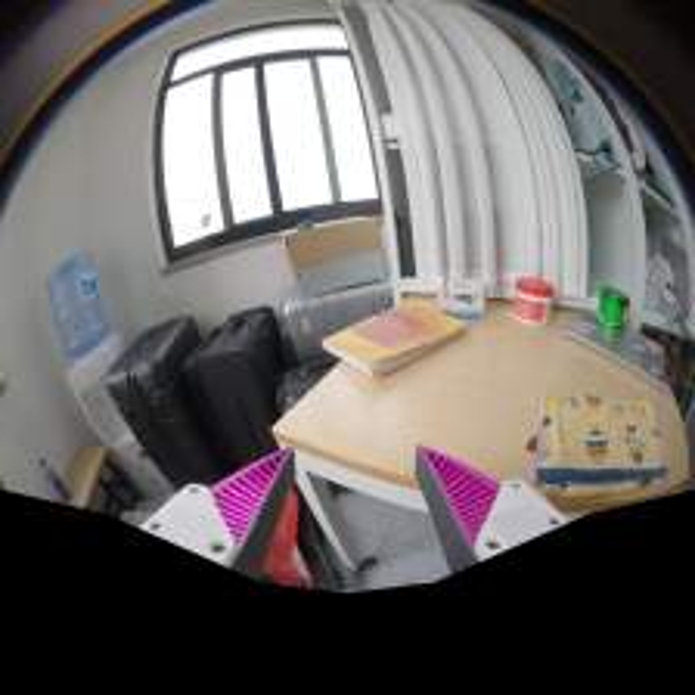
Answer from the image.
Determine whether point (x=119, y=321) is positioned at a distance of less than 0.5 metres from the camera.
no

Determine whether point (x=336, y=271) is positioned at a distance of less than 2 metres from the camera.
yes

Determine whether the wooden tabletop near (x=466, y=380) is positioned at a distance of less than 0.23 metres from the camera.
no

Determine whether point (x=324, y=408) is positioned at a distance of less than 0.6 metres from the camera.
yes

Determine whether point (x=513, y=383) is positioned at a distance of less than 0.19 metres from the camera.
no

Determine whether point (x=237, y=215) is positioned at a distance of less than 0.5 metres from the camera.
no

